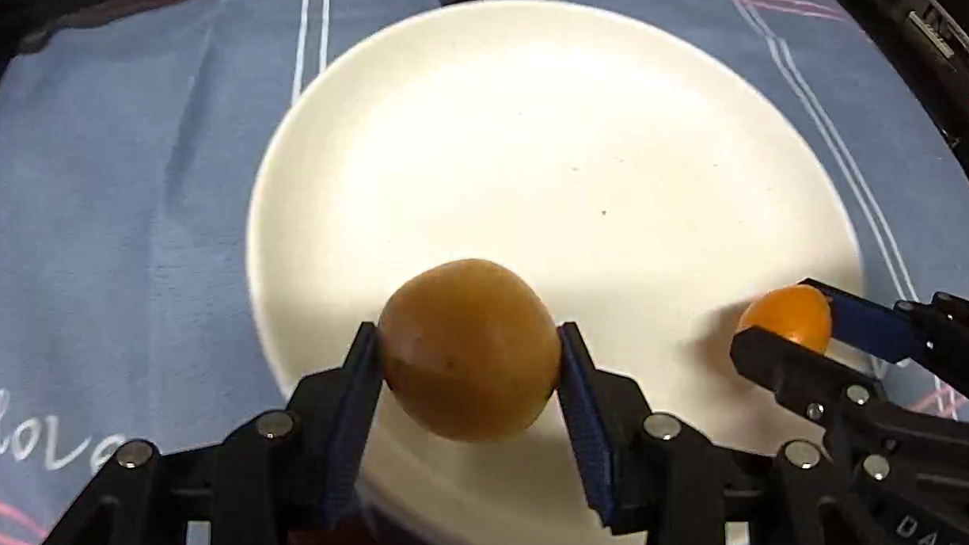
Q1. Looking at this photo, what's the depth of the pale yellowish round fruit near (468, 341)? Roughly is fine. Tell me briefly.
A1. 10 cm, roughly.

Q2. Ignore everything else; how wide is the pale yellowish round fruit near (468, 341)? Roughly is fine. Tell me briefly.
A2. 4 cm, roughly.

Q3. The white oval plate is how far from the camera? Roughly is fine. Answer in a sentence.
A3. I'd estimate 22 cm.

